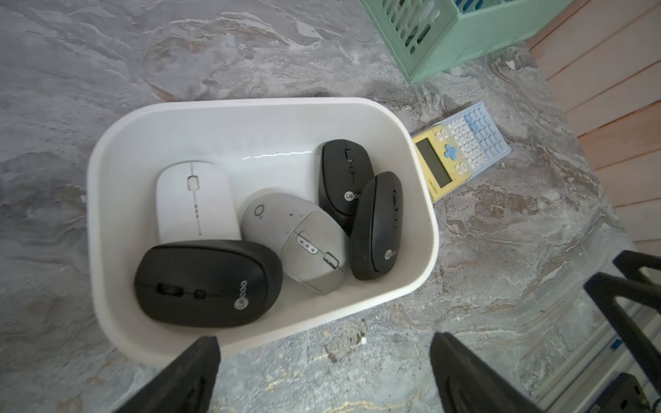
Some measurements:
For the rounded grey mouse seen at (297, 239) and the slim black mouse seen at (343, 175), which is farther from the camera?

slim black mouse

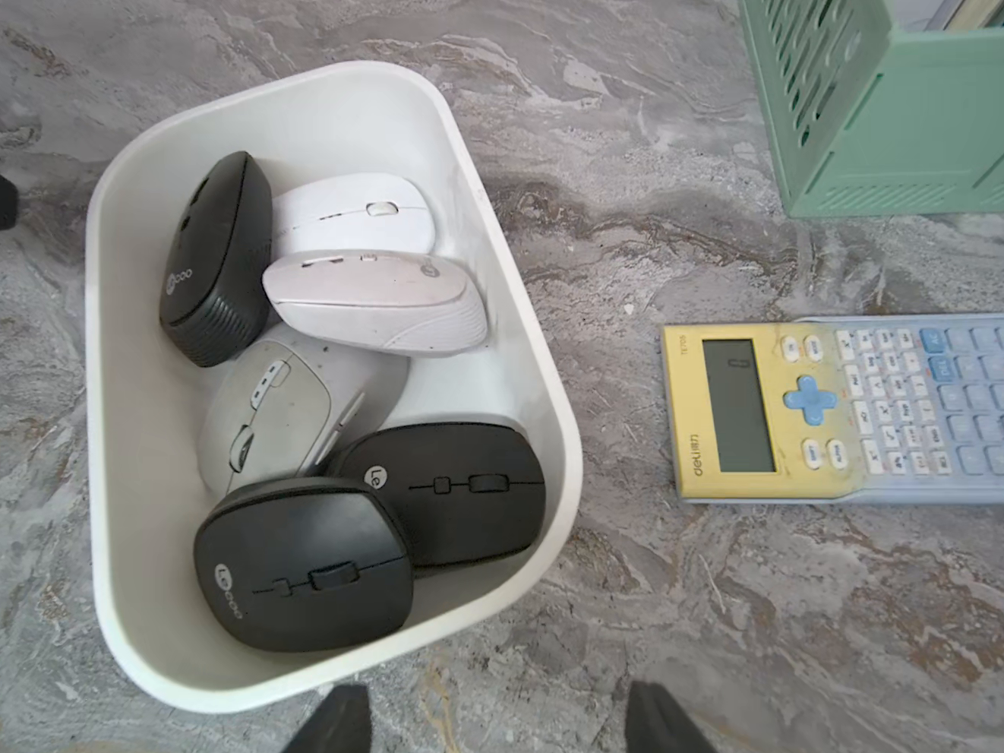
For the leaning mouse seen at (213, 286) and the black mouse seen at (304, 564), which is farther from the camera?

leaning mouse

